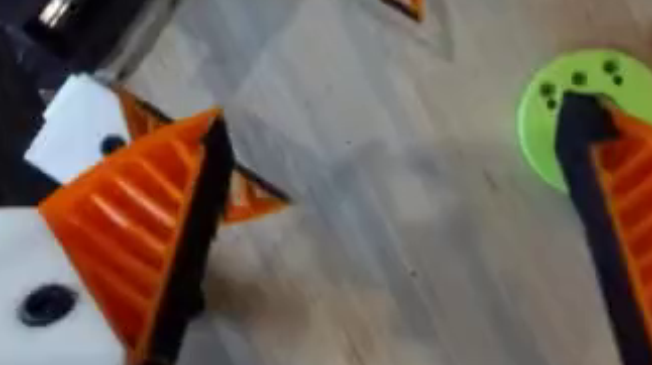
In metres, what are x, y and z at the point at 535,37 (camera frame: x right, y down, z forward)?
(0.131, -0.091, 0.448)

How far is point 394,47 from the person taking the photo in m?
0.463

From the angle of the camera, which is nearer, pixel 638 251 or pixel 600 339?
pixel 638 251

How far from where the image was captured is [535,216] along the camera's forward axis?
17.85 inches

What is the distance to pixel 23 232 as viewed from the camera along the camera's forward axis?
0.490ft

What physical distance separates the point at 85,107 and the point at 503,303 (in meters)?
0.285

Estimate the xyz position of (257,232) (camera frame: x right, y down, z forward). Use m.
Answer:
(-0.043, 0.032, 0.483)

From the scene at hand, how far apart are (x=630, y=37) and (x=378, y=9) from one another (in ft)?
0.518

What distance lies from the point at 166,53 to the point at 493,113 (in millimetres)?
216

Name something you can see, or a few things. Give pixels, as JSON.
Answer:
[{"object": "lime-green disc", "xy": [539, 134]}]

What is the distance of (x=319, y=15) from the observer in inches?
18.50

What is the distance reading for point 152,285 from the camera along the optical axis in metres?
0.141

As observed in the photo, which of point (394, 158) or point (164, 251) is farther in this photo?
point (394, 158)

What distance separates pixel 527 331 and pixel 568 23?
0.193 meters

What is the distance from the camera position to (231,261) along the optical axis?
48.6cm

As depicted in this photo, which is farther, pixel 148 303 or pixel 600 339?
pixel 600 339

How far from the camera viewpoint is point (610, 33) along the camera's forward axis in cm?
44.0

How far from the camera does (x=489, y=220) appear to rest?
45.8 centimetres
